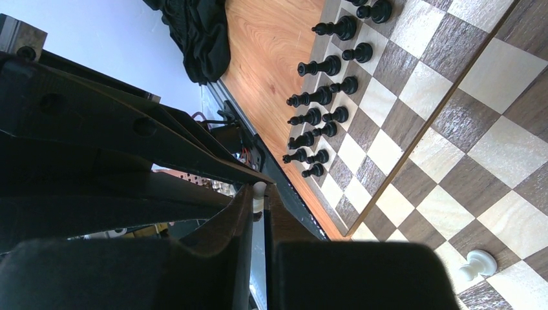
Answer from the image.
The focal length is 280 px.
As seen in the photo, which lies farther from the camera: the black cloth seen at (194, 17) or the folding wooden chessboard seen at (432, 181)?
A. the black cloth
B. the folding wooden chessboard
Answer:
A. the black cloth
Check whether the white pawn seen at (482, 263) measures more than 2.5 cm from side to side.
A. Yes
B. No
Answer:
B. No
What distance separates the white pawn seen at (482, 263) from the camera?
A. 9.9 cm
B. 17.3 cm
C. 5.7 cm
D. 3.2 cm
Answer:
B. 17.3 cm
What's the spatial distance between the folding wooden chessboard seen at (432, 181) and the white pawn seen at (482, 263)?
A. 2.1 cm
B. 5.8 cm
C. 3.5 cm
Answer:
B. 5.8 cm
